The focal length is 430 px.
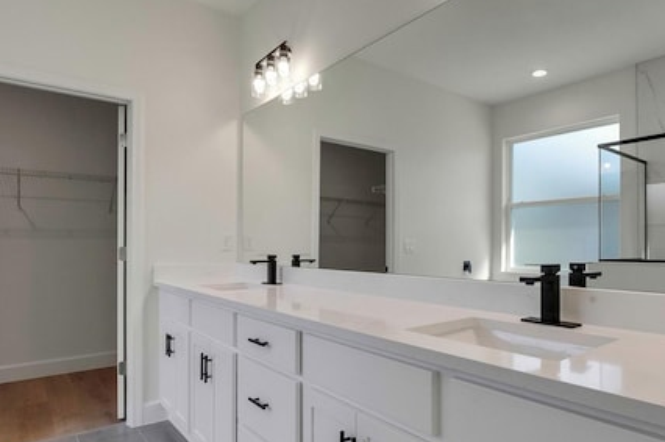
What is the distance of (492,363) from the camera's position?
76 cm

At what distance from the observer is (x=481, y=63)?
1.53 metres

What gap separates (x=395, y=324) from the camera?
3.88 feet

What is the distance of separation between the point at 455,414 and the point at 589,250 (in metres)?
0.68

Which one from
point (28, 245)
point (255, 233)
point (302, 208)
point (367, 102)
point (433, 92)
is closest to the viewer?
point (433, 92)

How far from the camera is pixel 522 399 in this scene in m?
0.72

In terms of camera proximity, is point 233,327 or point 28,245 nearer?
point 233,327

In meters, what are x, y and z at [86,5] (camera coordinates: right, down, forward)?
(-1.34, -1.19, 2.68)

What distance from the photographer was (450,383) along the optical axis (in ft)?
2.78

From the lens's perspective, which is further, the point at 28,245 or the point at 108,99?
the point at 28,245

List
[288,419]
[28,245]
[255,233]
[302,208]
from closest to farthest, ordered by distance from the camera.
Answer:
1. [288,419]
2. [302,208]
3. [255,233]
4. [28,245]

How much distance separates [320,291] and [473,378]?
1.35 m

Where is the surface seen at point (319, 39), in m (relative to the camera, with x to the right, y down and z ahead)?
(-0.05, -0.94, 2.34)

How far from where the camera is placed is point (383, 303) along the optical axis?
5.41ft

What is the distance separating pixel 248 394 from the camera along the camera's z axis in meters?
1.59

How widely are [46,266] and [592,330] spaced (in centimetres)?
403

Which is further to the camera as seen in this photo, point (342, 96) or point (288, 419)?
point (342, 96)

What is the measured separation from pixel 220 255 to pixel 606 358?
255cm

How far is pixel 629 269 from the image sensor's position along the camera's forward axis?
1.08 meters

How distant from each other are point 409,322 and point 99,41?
249 centimetres

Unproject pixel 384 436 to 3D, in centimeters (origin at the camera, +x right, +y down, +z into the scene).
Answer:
(13, 51, 98)

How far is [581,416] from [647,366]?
200mm

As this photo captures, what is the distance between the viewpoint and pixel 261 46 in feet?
9.49
